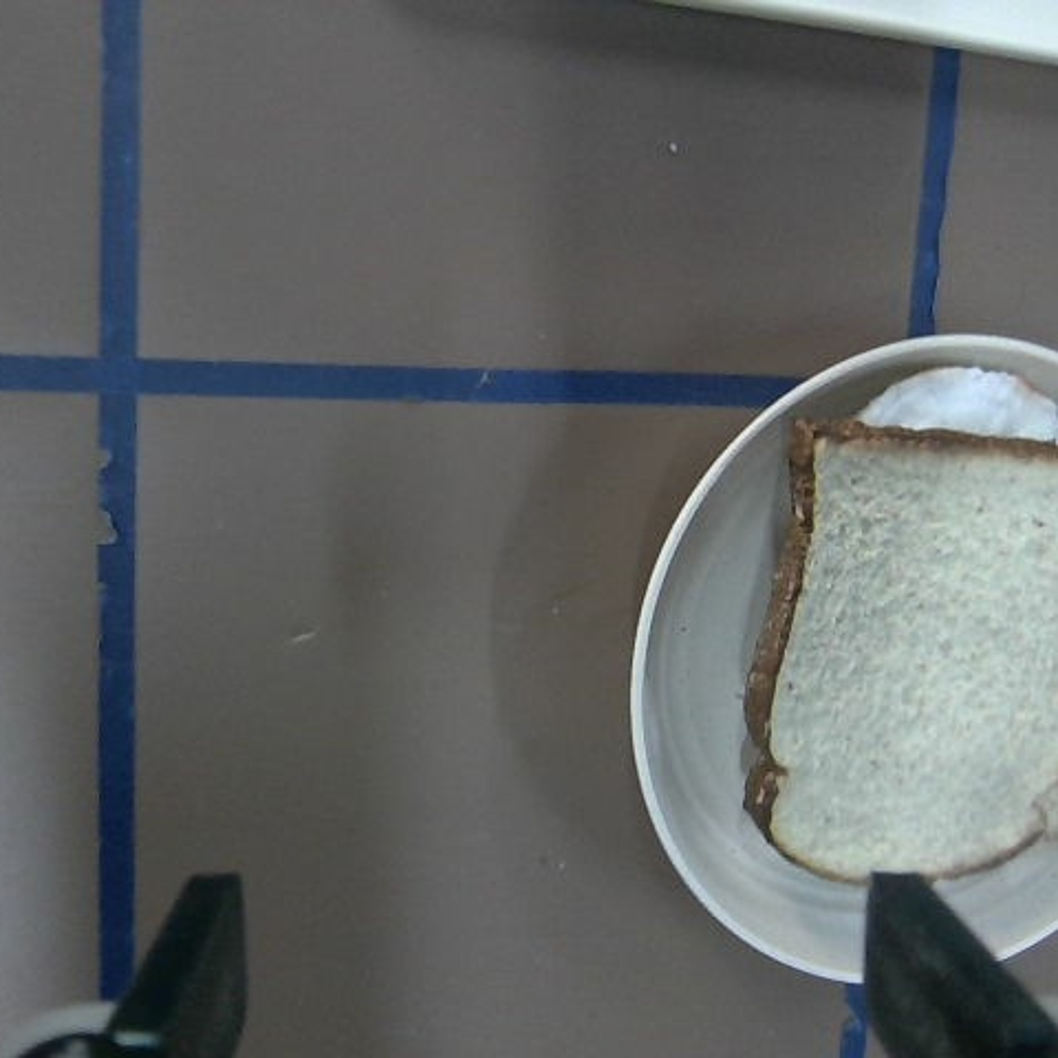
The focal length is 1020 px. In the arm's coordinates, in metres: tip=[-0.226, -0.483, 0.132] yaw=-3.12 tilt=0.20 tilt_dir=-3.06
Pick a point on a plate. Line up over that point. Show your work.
Plate: at (708, 594)
Going straight down, the gripper lands at: (412, 679)
Gap right in the image ≈ 0.090 m
Gap up in the image ≈ 0.022 m
Image right, in the arm's axes = (cos(yaw), sin(yaw)) = (cos(-3.12), sin(-3.12)) = (-1.000, -0.022)
Image up, in the arm's axes = (-sin(yaw), cos(yaw)) = (0.022, -1.000)
Move = gap right × image right + gap up × image up = 0.090 × (-1.000, -0.022) + 0.022 × (0.022, -1.000) = (-0.090, -0.024) m
Target = tip + move = (-0.226, -0.483) + (-0.090, -0.024) = (-0.316, -0.507) m
Length of the move = √((-0.090)² + (-0.024)²) = 0.093 m
Lined up before the move (within 0.02 m)? 0.093 ≥ 0.02, so no
